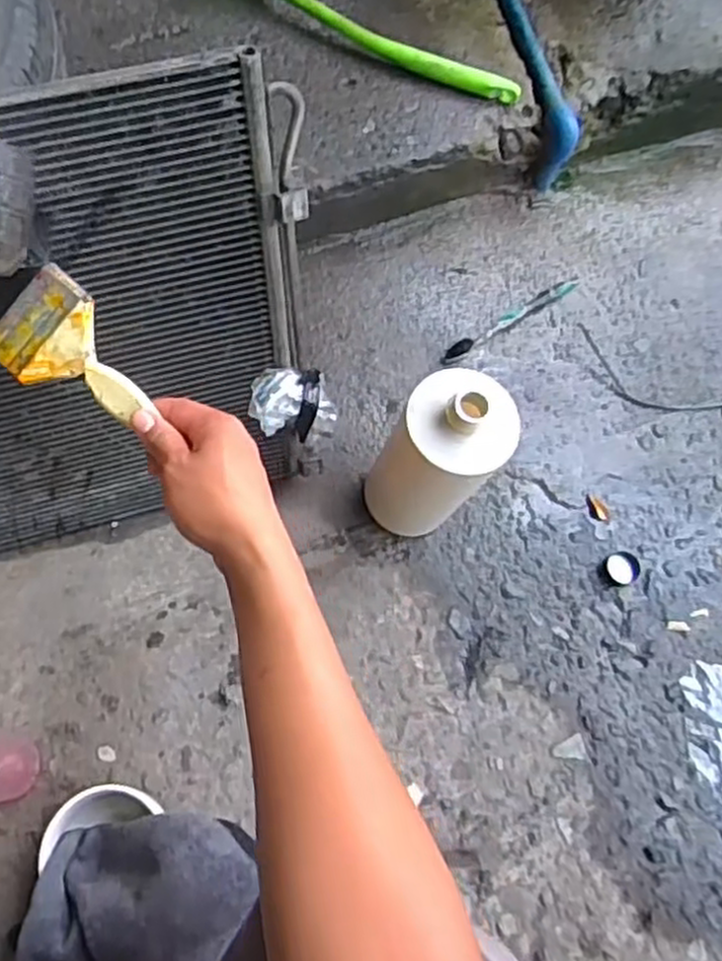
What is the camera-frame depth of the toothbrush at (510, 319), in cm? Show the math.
Opposite edges: (440, 362), (575, 280)
Real size across the line of sight ≈ 16.3 cm
Size in pixels = √((575 − 440)² + (362 − 280)²) = 158 px
Focal length ≈ 760 px
Depth = focal length × real size ÷ size in pixels = 760 × 16.3 ÷ 158 = 78.4 cm
